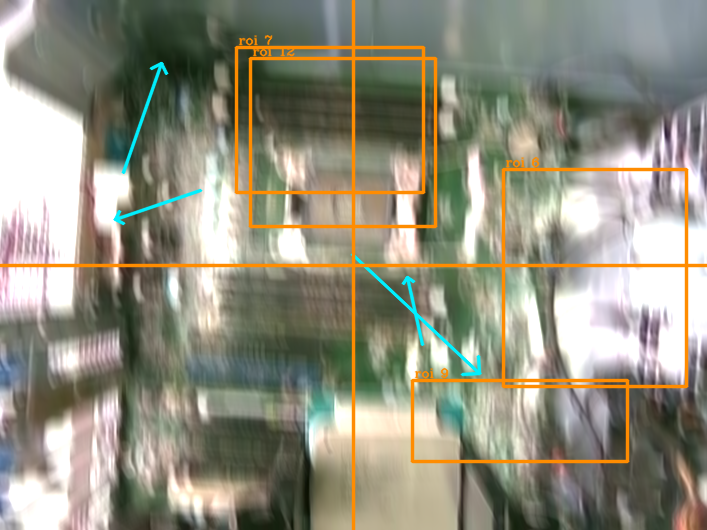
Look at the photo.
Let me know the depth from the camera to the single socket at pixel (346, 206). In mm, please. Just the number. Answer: 358
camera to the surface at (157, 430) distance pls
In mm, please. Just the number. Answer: 357
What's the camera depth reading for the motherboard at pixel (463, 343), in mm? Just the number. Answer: 357
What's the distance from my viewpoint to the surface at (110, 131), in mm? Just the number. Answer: 353
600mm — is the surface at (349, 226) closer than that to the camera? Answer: Yes
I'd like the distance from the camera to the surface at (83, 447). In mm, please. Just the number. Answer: 307
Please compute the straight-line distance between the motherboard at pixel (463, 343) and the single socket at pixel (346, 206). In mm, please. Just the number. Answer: 122
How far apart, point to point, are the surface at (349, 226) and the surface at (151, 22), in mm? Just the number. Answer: 169
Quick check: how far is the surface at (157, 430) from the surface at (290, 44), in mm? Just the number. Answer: 269
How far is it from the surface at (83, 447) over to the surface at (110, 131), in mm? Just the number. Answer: 202
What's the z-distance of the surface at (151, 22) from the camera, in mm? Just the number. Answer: 311
